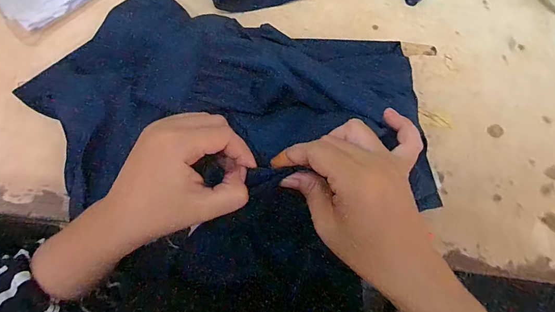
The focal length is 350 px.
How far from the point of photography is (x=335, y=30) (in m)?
0.481

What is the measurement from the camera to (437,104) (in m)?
0.467

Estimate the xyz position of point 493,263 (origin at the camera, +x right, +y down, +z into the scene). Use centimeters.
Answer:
(23.3, 11.6, 41.5)

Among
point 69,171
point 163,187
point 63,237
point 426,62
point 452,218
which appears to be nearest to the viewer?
point 163,187

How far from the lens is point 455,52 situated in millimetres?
487

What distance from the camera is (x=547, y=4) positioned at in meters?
0.513

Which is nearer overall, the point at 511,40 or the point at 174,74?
the point at 174,74

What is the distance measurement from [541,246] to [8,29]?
27.74 inches

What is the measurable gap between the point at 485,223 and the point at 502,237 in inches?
0.88

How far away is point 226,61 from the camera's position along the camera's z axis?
1.270ft

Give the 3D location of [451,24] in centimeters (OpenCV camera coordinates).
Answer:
(23.7, -18.3, 49.6)

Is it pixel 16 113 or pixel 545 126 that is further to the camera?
pixel 545 126

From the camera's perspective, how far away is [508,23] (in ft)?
1.645

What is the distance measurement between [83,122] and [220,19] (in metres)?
0.200

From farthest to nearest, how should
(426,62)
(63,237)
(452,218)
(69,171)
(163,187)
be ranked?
(426,62) > (452,218) > (69,171) > (63,237) > (163,187)

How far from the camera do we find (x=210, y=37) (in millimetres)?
397

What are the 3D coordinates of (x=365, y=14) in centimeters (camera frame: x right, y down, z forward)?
(12.1, -19.8, 48.9)

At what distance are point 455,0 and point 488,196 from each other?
275 millimetres

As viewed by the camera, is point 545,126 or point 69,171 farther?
point 545,126

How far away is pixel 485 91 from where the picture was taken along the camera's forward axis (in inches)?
18.84

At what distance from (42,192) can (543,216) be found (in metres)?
0.579

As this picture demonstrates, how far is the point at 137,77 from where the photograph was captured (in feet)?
1.267

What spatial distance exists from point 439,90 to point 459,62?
0.051 meters
